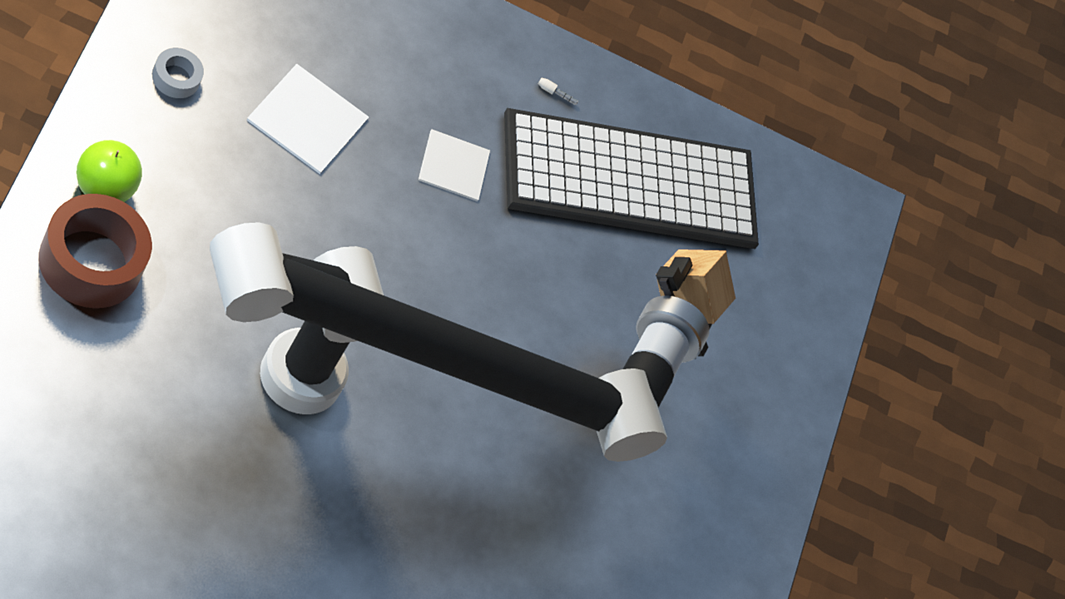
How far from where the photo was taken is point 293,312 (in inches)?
115.63

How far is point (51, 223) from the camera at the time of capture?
122.31 inches

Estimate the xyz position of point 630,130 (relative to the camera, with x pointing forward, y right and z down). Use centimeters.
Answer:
(347.2, 11.2, -19.5)

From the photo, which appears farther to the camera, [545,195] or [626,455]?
[545,195]

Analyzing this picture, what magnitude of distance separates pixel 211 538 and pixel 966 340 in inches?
71.43

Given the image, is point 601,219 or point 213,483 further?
point 601,219

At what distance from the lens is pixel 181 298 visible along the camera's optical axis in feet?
10.41

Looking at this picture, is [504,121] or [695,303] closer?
[695,303]

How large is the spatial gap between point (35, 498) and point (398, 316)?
40.5 centimetres

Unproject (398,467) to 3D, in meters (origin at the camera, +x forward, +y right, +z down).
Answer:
(3.159, -0.141, 0.175)

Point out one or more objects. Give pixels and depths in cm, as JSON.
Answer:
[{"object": "keyboard", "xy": [629, 179], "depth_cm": 343.2}, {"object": "tile", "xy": [454, 165], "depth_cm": 337.5}]

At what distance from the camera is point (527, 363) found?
3035 millimetres

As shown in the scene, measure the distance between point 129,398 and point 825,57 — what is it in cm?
193.6

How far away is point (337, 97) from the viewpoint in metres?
3.37

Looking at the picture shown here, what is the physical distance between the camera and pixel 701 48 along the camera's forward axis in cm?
467.2

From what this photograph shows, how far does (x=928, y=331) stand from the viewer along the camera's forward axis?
14.909 feet

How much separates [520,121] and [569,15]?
1219 mm

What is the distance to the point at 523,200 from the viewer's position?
3370 mm
